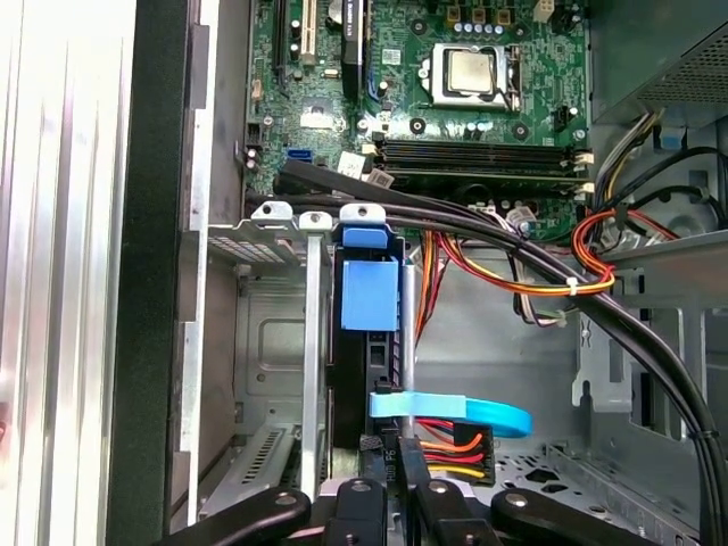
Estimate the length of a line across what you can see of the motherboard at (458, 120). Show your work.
True span ~ 24.7 cm
Edges: (247, 120), (588, 120)
Apparent span = 588 - 247 = 341 px
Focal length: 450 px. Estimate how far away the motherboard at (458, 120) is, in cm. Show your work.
Distance = focal length * true span / apparent span = 450 * 24.7 / 341 = 32.6 cm
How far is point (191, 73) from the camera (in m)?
0.160
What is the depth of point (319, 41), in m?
0.321
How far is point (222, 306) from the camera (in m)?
0.278
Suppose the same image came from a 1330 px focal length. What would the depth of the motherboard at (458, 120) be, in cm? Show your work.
Distance = focal length * true span / apparent span = 1330 * 24.7 / 341 = 96.3 cm
